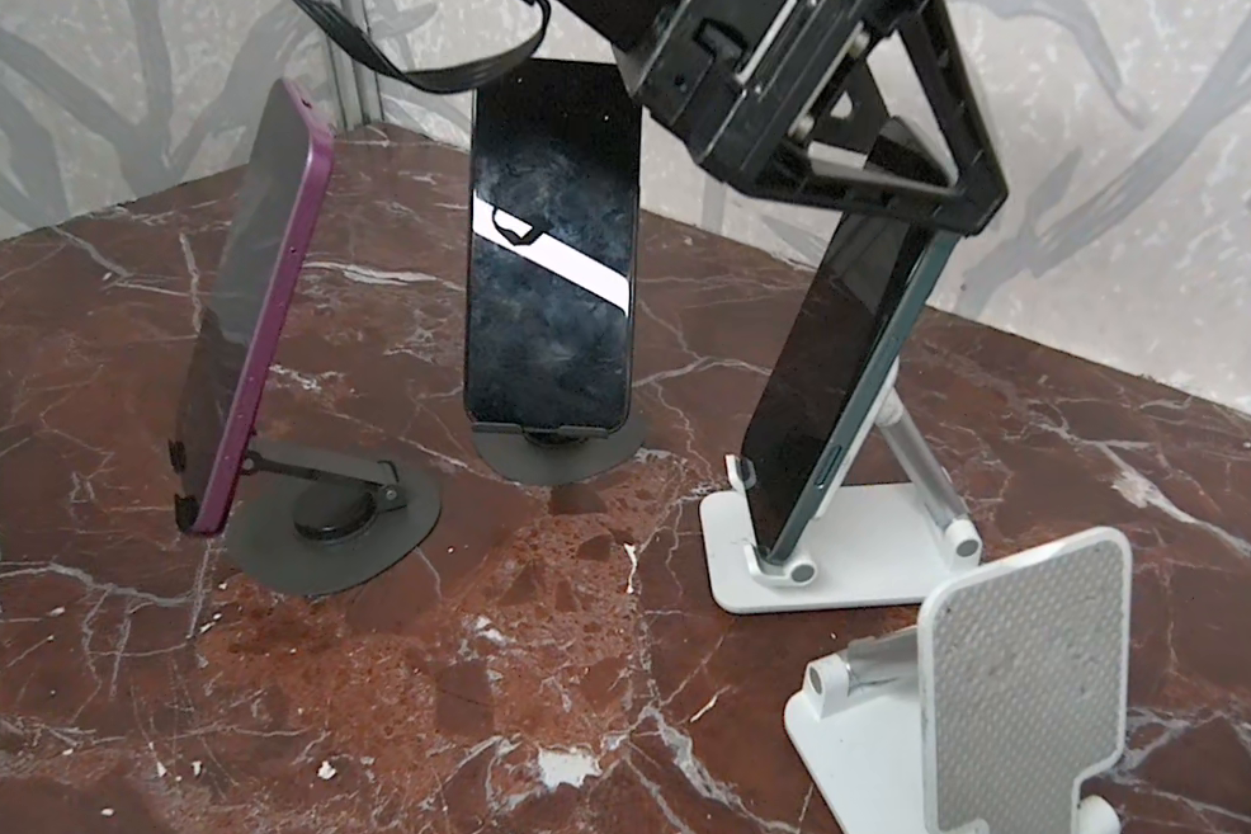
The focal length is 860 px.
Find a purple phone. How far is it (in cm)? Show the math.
Location: (288, 170)
Edges: (179, 527), (309, 99)
Apparent size = sqrt((309 - 179)**2 + (527 - 99)**2) = 447 px
Actual size ~ 15.1 cm
Depth = focal length * actual size / apparent size = 860 * 15.1 / 447 = 29.1 cm
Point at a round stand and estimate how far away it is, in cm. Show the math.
Location: (533, 461)
Edges: (485, 461), (642, 441)
Apparent size = sqrt((642 - 485)**2 + (461 - 441)**2) = 158 px
Actual size ~ 7.6 cm
Depth = focal length * actual size / apparent size = 860 * 7.6 / 158 = 41.4 cm
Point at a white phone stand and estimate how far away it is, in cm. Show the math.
Location: (888, 540)
Edges: (710, 587), (942, 470)
Apparent size = sqrt((942 - 710)**2 + (587 - 470)**2) = 260 px
Actual size ~ 10.2 cm
Depth = focal length * actual size / apparent size = 860 * 10.2 / 260 = 33.7 cm
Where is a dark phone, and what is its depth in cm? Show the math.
Location: (558, 117)
Edges: (471, 244), (635, 250)
Apparent size = sqrt((635 - 471)**2 + (250 - 244)**2) = 164 px
Actual size ~ 7.0 cm
Depth = focal length * actual size / apparent size = 860 * 7.0 / 164 = 36.7 cm
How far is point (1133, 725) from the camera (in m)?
0.308
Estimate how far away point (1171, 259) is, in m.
0.488
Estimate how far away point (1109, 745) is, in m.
0.236
